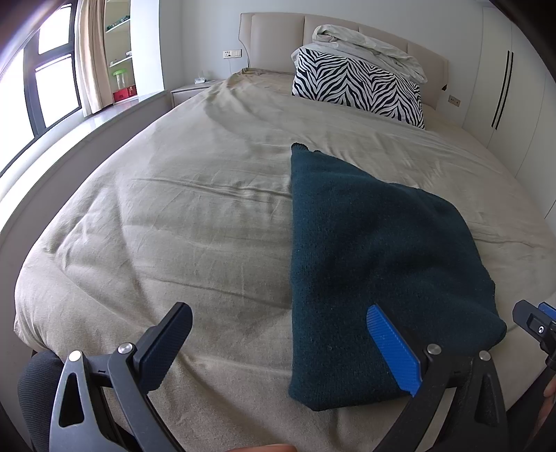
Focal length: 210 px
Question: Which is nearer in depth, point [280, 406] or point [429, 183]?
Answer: Going with point [280, 406].

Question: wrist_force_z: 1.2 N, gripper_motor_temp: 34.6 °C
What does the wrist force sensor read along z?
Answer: 1.2 N

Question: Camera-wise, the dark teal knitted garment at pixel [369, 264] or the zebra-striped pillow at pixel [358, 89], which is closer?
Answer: Going with the dark teal knitted garment.

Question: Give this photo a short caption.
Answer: Dark teal garment lying on a bed

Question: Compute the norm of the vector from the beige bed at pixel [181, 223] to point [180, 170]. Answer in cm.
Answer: That's roughly 12.0 cm.

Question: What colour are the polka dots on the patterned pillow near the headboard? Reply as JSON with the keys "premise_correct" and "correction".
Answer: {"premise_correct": false, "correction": "The pillow has black and white zebra stripes, not polka dots."}

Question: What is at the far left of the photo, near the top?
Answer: A window with a dark frame

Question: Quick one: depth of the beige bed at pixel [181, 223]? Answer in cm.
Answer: 22.6 cm from the camera.

